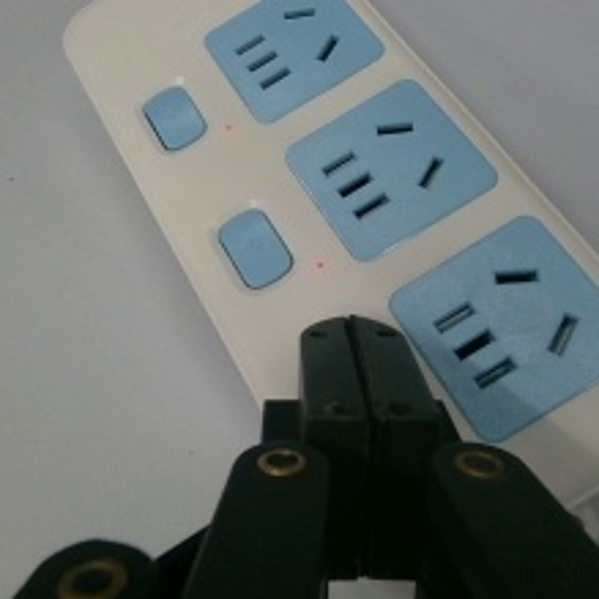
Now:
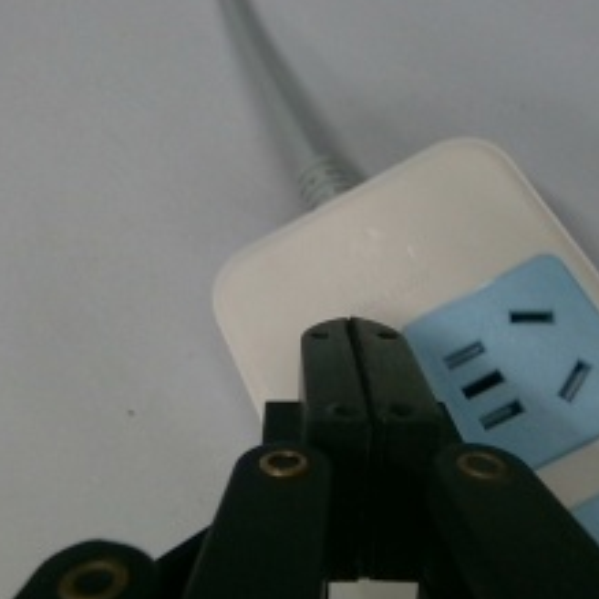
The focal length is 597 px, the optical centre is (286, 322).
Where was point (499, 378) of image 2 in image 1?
[275, 56]
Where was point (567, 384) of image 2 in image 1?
[323, 52]
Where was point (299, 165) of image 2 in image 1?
out of view
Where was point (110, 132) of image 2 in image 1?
out of view
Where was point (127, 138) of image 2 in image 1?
out of view
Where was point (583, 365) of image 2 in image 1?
[335, 39]
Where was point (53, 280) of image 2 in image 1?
out of view
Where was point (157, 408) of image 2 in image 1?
[32, 172]
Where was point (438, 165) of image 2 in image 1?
out of view
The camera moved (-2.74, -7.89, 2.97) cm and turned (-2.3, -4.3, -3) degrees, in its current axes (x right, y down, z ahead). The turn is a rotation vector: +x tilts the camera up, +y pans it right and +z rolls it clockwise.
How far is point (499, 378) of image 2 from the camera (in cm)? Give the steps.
Match in image 1: (275, 56)
Lens distortion: small
Without the rotation = (275, 56) rotated by (2.3, 4.3, 3) degrees = (335, 27)
Disparity in y = 27 - 378 = -351 px
Pixels from centre = 27 - 322 = -295 px
Depth = (focal length × move down - pixels from centre × move ahead) / disparity = (597 × (-7.89) - (-295) × 2.97) / (-351) = (-4710.33 - (-876.15)) / (-351) = -3834.18 / (-351) = 10.9 cm
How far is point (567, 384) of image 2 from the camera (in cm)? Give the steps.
Match in image 1: (323, 52)
Lens distortion: small
Without the rotation = (323, 52) rotated by (2.3, 4.3, 3) degrees = (385, 24)
Disparity in y = 24 - 384 = -360 px
Pixels from centre = 24 - 322 = -298 px
Depth = (focal length × move down - pixels from centre × move ahead) / disparity = (597 × (-7.89) - (-298) × 2.97) / (-360) = (-4710.33 - (-885.06)) / (-360) = -3825.27 / (-360) = 10.6 cm
